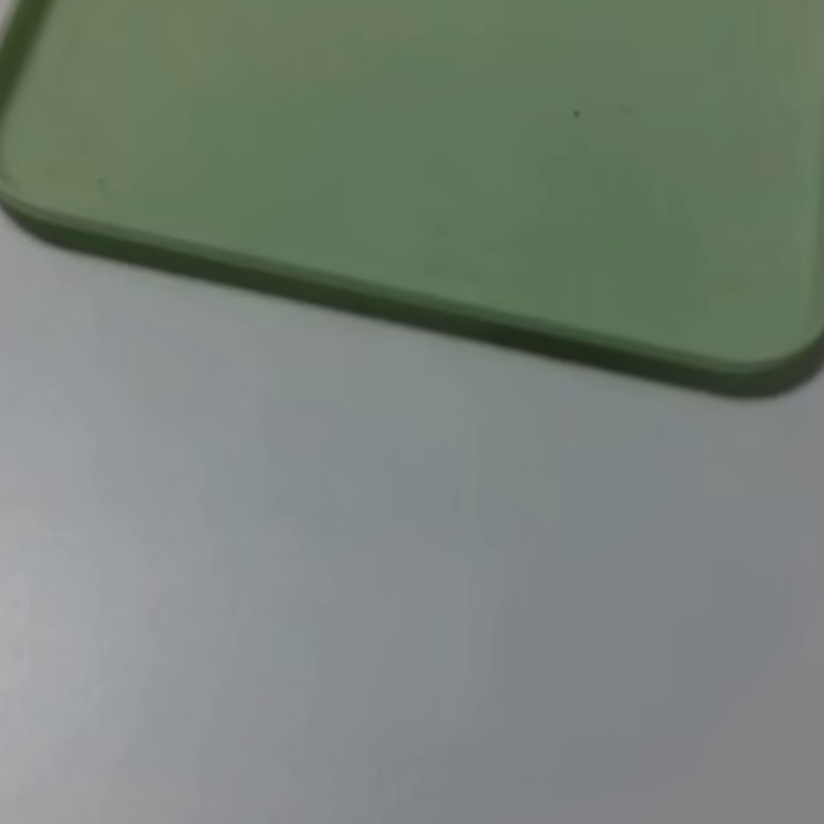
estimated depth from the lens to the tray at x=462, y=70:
0.458m
